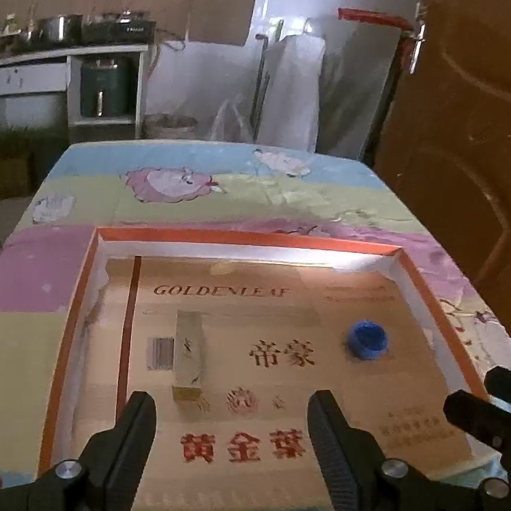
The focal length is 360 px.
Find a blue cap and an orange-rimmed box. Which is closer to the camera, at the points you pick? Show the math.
Blue cap: at (366, 339), depth ≈ 26.3 cm
Orange-rimmed box: at (278, 301), depth ≈ 29.9 cm
Depths: 26.3 < 29.9
Closer: blue cap
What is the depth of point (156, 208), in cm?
39.1
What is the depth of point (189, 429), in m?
0.211
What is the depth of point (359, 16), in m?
1.109
